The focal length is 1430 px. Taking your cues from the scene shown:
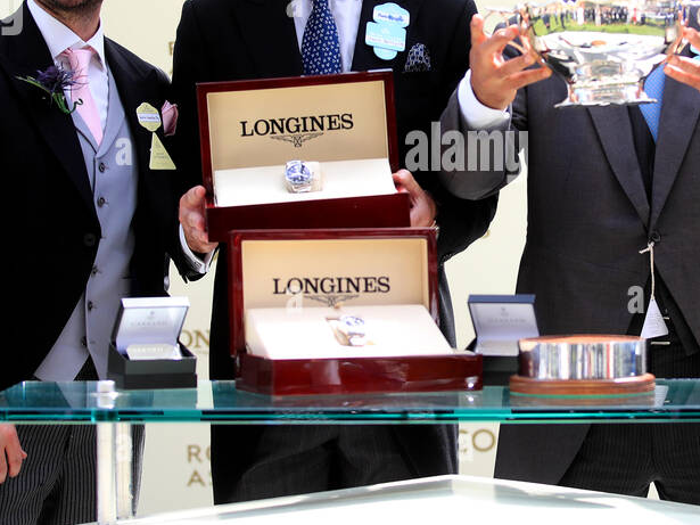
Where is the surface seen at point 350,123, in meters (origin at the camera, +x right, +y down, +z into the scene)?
(0.00, -0.28, 2.93)

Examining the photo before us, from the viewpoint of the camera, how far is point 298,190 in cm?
286

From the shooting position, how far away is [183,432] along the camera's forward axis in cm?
502

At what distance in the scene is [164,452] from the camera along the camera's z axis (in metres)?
5.07

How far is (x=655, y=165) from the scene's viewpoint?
3388mm

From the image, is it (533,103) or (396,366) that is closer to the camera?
(396,366)

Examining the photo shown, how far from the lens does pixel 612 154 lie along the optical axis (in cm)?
340

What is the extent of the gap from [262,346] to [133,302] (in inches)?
14.8

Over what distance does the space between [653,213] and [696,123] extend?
25 cm

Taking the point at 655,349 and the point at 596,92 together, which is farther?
the point at 655,349

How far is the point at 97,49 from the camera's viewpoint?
3.72 metres

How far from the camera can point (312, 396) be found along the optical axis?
94.0 inches

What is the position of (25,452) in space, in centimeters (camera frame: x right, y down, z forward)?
(-76, 45, 348)

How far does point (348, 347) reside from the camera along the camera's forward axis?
2.47 metres

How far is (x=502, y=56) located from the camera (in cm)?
297

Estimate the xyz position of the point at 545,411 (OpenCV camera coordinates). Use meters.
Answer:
(0.31, 0.24, 2.29)

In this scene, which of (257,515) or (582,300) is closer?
(257,515)

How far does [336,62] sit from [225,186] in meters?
0.72

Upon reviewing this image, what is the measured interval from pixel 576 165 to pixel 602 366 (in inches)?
43.4

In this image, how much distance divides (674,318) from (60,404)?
153cm

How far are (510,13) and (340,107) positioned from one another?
40 centimetres
